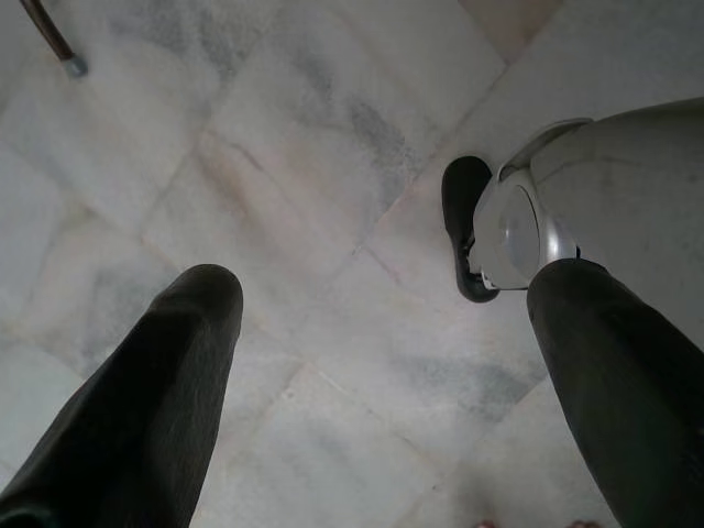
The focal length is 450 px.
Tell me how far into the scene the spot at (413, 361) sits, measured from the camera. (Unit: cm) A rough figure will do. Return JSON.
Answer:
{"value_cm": 63}
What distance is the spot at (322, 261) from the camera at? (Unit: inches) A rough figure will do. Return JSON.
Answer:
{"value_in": 25}
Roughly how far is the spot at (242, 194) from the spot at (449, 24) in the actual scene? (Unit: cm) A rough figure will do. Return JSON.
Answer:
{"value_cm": 35}
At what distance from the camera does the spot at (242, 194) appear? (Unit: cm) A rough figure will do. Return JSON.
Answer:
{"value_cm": 62}
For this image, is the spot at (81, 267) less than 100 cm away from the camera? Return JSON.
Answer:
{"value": true}
